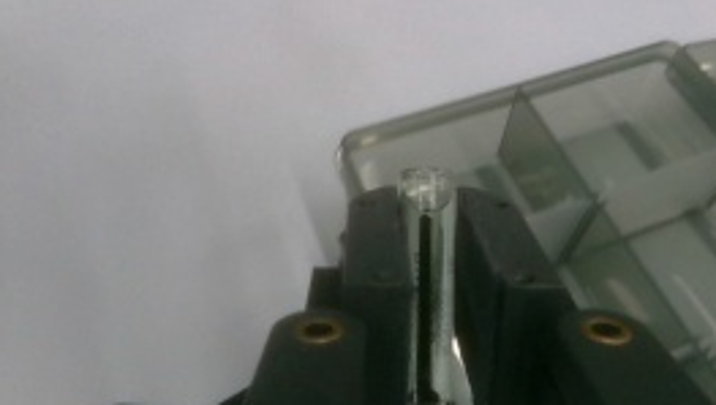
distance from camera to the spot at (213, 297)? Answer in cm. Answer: 20.2 cm
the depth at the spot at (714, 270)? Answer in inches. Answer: 8.1 in
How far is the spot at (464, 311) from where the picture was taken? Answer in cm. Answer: 8.6 cm
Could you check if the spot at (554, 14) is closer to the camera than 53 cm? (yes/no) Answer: yes
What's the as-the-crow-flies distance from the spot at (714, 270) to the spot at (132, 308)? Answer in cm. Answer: 20.2 cm
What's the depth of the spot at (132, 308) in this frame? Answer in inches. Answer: 7.9 in
